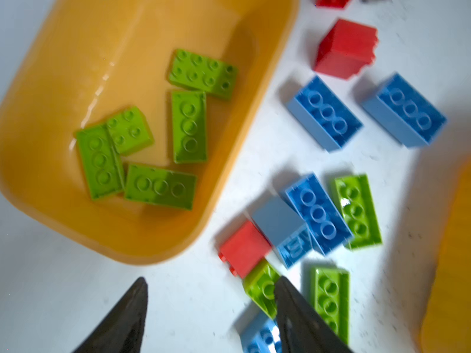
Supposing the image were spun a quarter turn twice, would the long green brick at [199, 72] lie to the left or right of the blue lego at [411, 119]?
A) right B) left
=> A
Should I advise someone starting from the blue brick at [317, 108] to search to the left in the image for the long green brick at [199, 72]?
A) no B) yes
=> B
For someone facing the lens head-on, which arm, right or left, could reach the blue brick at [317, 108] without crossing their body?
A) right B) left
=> B
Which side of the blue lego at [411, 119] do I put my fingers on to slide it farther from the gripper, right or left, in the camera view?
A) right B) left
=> B
